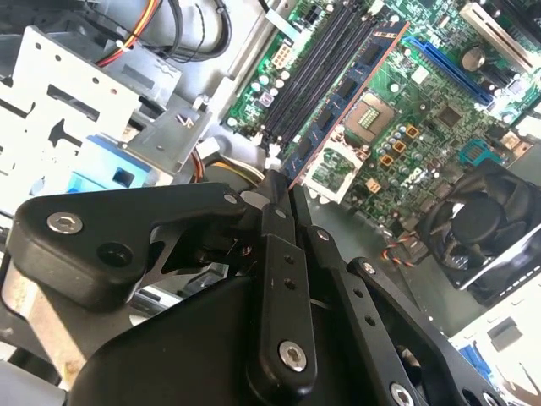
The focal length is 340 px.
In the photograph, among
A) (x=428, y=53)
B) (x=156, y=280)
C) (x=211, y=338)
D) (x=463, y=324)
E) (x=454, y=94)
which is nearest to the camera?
(x=211, y=338)

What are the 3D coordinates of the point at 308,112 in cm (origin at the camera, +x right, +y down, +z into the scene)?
(3.8, -8.8, 32.7)

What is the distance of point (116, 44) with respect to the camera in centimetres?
26.0

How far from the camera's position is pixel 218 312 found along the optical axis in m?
0.074

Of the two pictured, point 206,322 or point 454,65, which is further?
point 454,65

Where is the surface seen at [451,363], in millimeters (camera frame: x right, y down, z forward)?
(46, 41, 83)

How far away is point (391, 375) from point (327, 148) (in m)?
0.298

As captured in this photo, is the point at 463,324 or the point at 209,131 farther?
the point at 209,131

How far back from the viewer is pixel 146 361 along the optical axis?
57 mm

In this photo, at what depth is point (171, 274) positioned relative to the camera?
10.1cm

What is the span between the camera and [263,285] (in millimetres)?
78

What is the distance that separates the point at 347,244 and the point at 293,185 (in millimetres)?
173

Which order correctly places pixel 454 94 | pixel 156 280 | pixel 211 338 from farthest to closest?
pixel 454 94 → pixel 156 280 → pixel 211 338

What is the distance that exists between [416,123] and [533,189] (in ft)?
0.410

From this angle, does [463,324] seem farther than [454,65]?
No

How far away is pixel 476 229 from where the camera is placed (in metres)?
0.274

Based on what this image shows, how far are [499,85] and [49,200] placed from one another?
1.229ft

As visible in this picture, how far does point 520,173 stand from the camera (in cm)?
29.9

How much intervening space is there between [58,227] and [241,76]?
0.939 feet

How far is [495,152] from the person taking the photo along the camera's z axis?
330 millimetres

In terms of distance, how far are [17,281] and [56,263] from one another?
0.041 ft

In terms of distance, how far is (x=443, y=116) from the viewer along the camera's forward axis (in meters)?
0.333

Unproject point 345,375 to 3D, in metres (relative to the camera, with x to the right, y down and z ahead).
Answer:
(0.016, 0.037, 0.071)
